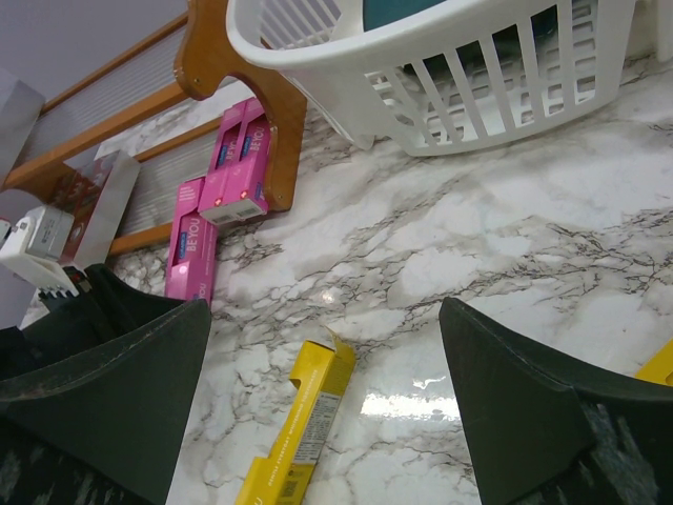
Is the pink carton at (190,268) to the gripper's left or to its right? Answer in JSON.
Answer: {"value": "left"}
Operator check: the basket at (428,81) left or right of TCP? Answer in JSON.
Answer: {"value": "right"}
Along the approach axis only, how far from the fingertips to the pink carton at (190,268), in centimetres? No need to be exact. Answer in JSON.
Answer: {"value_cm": 20}
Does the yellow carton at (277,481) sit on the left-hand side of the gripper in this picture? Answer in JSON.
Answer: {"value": true}
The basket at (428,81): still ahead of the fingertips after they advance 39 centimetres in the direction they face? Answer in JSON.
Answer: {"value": false}
